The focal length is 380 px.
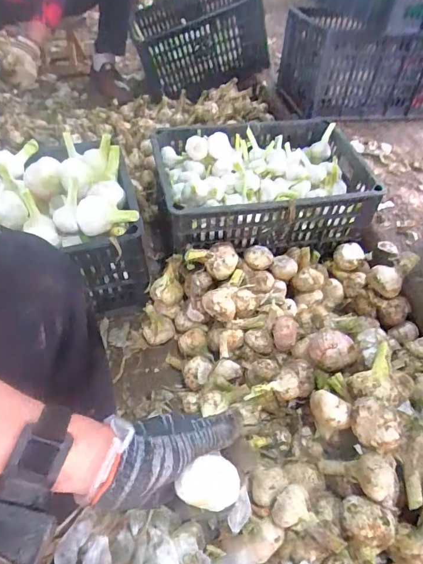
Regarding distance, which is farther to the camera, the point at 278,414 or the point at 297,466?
the point at 278,414

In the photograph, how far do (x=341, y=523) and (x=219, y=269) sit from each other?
1.406 ft

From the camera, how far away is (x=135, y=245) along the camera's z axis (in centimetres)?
63.4

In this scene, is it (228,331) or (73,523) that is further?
(228,331)

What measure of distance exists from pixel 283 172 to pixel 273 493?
62.3 centimetres

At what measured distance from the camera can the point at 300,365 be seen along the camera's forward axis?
580 millimetres

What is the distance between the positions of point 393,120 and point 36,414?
4.129 ft

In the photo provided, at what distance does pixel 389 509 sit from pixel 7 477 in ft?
1.395

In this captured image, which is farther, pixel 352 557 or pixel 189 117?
pixel 189 117

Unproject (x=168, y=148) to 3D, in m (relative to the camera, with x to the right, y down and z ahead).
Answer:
(-0.099, -0.308, 0.866)

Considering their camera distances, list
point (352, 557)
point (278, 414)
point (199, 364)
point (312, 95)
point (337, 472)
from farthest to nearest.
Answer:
point (312, 95), point (199, 364), point (278, 414), point (337, 472), point (352, 557)

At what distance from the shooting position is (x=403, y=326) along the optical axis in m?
0.731

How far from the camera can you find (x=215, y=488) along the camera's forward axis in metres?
0.301

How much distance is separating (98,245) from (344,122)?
850 millimetres

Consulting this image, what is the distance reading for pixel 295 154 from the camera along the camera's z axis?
0.882 metres

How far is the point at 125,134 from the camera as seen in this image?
3.575 feet

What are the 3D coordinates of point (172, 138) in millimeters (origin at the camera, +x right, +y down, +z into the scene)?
(-89, -326, 853)

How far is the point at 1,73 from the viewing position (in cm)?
116.6

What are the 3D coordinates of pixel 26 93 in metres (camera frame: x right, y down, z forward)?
(-0.658, -0.670, 1.340)

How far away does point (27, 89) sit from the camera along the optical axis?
1.328 metres

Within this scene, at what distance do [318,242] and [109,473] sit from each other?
680 millimetres

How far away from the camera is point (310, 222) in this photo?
77.7 centimetres

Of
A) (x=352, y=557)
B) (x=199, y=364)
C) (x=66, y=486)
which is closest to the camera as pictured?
(x=66, y=486)
